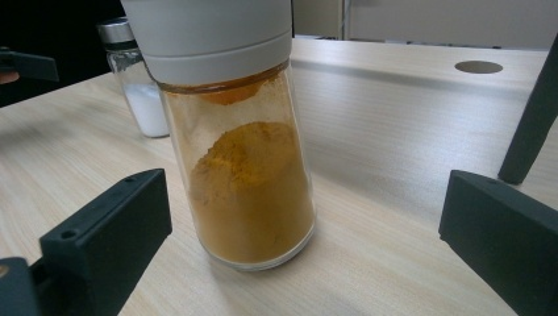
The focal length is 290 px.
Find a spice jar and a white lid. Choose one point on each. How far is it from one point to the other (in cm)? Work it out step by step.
Spice jar: at (217, 61), depth ≈ 10.8 cm
White lid: at (212, 41), depth ≈ 10.4 cm
Offset in the image plane ≈ 0.6 cm
Depth offset = 10.8 − 10.4 = 0.4 cm
Distance = √(offset in the image plane² + depth offset²) = √(0.6² + 0.4²) = 0.7 cm
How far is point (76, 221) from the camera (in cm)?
6.1
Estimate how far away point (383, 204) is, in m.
0.20
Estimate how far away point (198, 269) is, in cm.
17.5
